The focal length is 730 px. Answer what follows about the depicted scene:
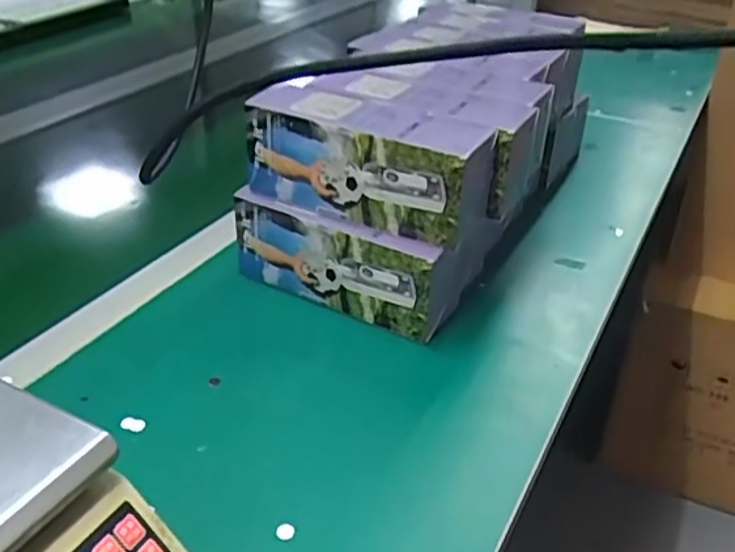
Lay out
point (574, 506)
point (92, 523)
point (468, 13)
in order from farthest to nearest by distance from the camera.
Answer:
1. point (574, 506)
2. point (468, 13)
3. point (92, 523)

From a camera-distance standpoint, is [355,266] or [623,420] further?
[623,420]

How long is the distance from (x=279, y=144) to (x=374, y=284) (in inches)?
5.37

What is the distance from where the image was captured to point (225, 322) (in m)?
0.607

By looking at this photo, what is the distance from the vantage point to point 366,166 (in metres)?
0.552

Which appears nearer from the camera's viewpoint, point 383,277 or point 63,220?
point 383,277

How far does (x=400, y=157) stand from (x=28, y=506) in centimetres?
33.1

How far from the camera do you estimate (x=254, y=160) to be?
23.84 inches

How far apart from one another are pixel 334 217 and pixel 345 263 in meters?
0.039

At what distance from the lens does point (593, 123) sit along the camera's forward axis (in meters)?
1.061

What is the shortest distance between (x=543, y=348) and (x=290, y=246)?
0.734 feet

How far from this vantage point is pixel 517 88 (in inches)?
24.21

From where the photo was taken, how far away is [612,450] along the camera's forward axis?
1.241 m

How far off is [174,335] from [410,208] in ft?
0.707

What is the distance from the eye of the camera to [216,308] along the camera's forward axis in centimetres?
62.8

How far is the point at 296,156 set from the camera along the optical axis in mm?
584

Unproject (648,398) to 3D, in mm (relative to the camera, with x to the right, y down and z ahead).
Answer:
(477, 208, 1242)

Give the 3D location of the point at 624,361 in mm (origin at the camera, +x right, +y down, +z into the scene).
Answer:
(424, 141, 1204)

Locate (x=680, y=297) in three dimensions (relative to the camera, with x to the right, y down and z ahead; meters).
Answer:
(0.520, 0.036, 1.212)

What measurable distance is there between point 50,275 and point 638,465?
1.520 meters

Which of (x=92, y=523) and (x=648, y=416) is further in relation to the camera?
(x=648, y=416)

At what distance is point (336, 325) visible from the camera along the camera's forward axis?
61.0 centimetres

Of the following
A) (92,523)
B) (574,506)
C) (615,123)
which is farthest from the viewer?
(574,506)
